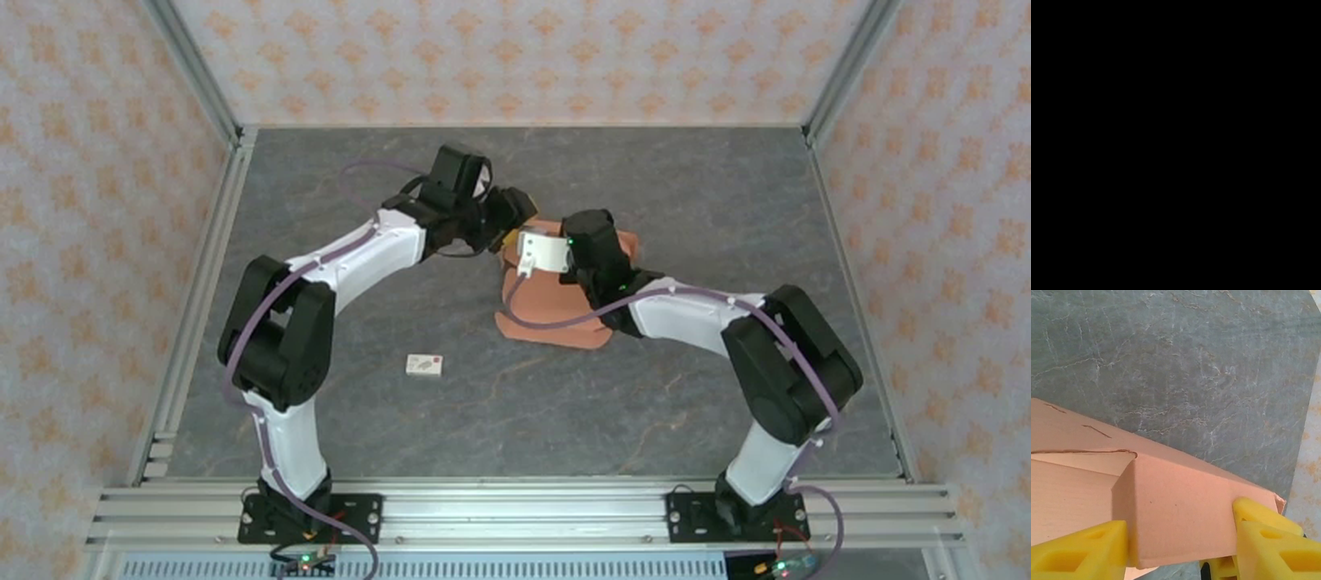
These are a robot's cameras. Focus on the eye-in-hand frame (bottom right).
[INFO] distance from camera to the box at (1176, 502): 4.2 in
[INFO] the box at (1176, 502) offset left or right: 0.1 in to the left
